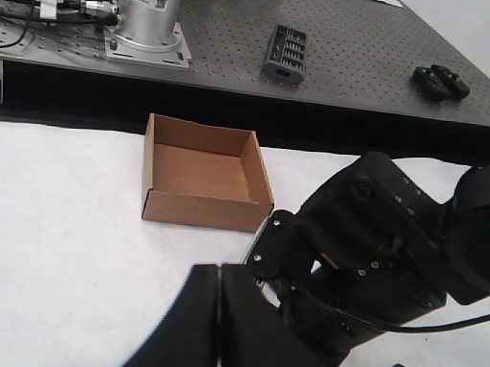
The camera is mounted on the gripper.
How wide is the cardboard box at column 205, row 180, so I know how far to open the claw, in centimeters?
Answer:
about 15.8 cm
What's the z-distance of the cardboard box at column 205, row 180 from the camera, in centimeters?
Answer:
about 64.1 cm
